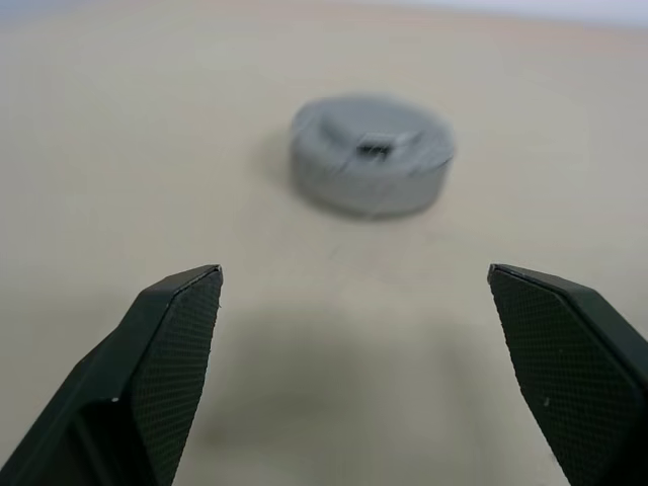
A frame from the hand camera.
Please determine whether pixel (318, 166) is closer to the camera than pixel (525, 330). True or false?
false
Please determine whether pixel (388, 187) is closer to the camera than pixel (544, 366). True or false?
false
Depth of pixel (175, 438) from the viewer? Tell me briefly.
About 7.0 cm.
Depth to pixel (604, 453), please. Tell me briefly.
Close to 6.1 cm.
How far are pixel (544, 366) and pixel (525, 330) from each other? Tell me briefly.
Roughly 0.9 cm.
depth of pixel (602, 455)
Tell me briefly.
It's roughly 6.2 cm from the lens.
